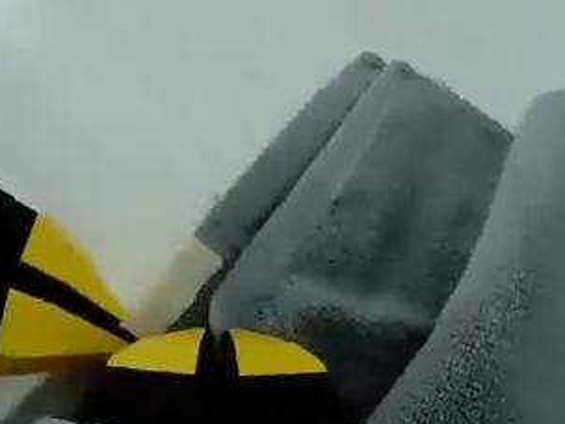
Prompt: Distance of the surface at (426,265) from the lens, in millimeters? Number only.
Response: 144

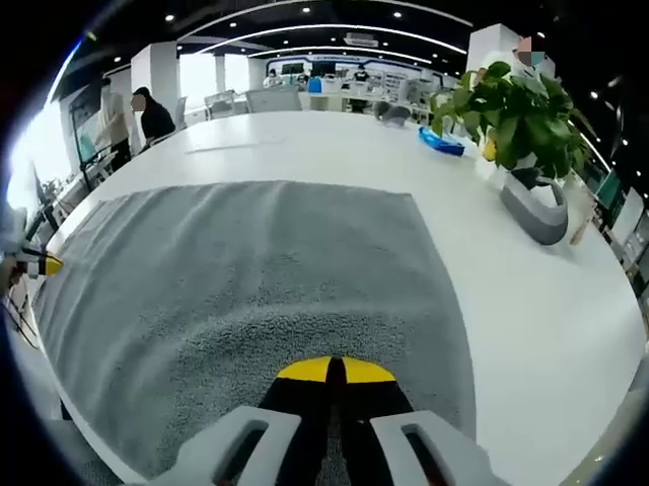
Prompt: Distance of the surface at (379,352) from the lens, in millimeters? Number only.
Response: 106

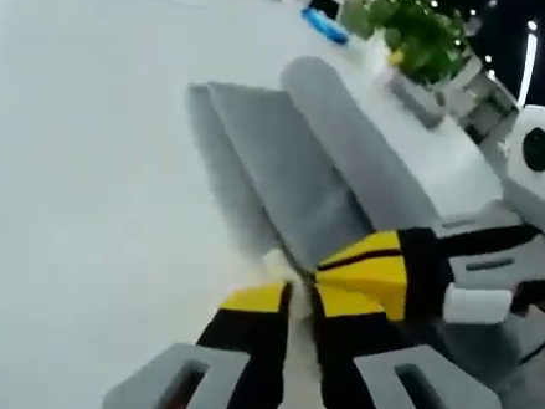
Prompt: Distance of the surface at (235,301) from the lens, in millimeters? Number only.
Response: 100

